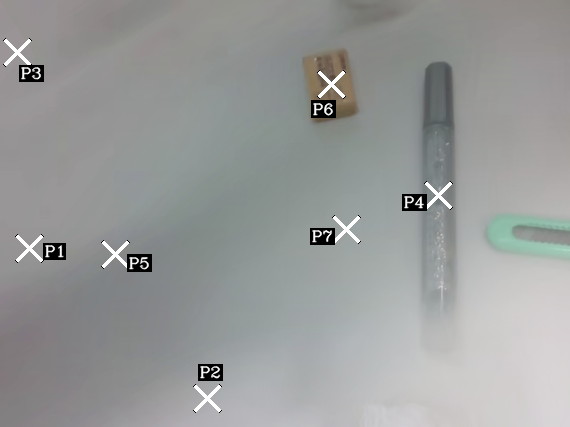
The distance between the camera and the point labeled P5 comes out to 26.5 cm.
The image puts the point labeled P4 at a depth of 23.0 cm.
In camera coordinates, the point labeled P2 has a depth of 23.3 cm.
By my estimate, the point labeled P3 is 32.3 cm from the camera.
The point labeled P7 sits 24.6 cm from the camera.
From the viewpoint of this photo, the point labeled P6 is 26.0 cm away.
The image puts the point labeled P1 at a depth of 27.5 cm.
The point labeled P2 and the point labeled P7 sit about 9.5 cm from each other.
